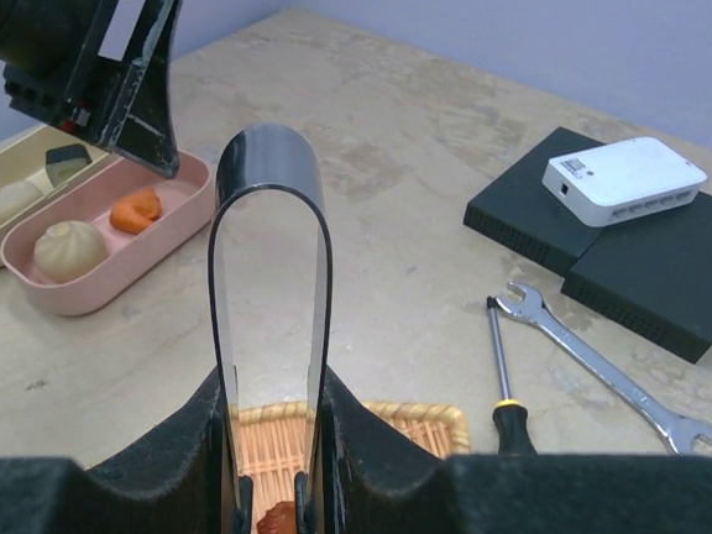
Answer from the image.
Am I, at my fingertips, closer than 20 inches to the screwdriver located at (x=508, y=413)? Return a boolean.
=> true
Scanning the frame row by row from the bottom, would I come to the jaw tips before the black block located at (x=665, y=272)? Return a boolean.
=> True.
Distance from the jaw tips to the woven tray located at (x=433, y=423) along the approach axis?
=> The woven tray located at (x=433, y=423): 3.0 inches.
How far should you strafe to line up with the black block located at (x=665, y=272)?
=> 11.3 inches right or so.
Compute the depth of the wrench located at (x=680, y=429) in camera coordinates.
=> 13.2 inches, roughly.
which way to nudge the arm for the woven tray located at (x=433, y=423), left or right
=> Pretty sure it's right.
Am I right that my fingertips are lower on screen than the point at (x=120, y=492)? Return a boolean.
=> False.
